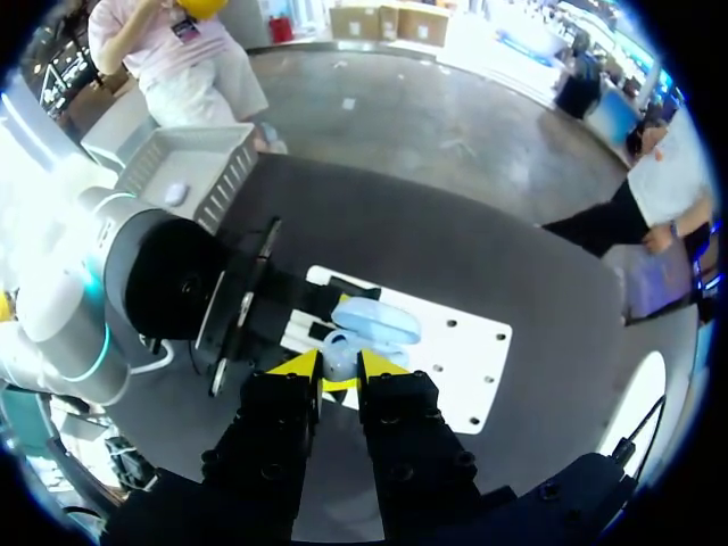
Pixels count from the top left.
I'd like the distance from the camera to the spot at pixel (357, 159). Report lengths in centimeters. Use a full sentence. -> From where the picture was taken, the spot at pixel (357, 159) is about 120.7cm away.
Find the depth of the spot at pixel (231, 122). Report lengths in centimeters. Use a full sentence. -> The photo places the spot at pixel (231, 122) at a depth of 65.6cm.
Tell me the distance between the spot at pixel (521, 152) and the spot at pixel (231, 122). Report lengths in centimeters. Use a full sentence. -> The segment joining the spot at pixel (521, 152) and the spot at pixel (231, 122) has a length of 167.0cm.
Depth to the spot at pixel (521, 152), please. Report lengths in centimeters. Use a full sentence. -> The spot at pixel (521, 152) appears at a camera distance of 118.4cm.
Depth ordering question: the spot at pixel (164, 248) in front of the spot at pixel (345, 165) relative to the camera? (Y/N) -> Y
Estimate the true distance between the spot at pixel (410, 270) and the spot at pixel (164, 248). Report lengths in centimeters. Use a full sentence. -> distance from the spot at pixel (410, 270) to the spot at pixel (164, 248) is roughly 27.9cm
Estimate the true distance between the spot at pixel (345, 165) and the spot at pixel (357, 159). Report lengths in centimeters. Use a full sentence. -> The distance separating the spot at pixel (345, 165) and the spot at pixel (357, 159) is roughly 92.8cm.
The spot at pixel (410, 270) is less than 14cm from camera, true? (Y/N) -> N
